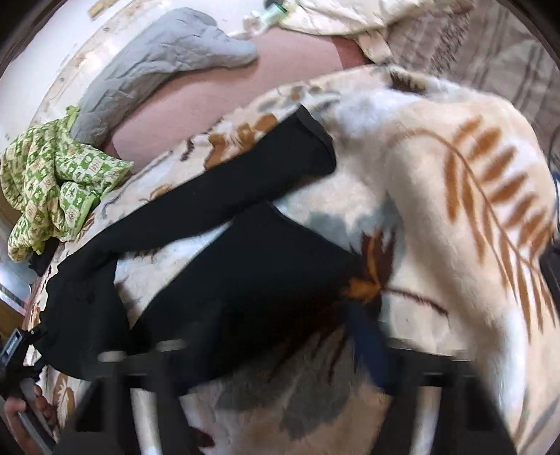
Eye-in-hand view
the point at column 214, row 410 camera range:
3.5 in
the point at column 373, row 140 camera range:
5.5 in
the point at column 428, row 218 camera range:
3.8 in
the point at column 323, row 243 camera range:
5.2 in
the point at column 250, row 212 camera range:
7.0 in
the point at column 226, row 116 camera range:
17.2 in
